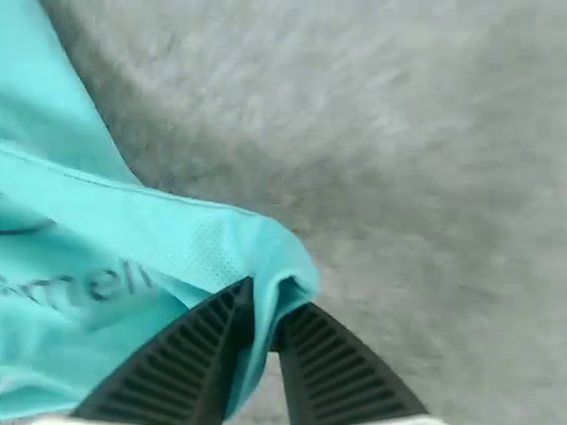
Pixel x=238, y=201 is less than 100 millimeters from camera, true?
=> no
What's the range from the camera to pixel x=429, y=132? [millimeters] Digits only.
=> 227
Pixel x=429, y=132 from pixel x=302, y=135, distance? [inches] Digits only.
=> 2.6
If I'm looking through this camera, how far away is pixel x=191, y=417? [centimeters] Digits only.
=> 8.2
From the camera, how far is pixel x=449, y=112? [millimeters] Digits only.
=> 227
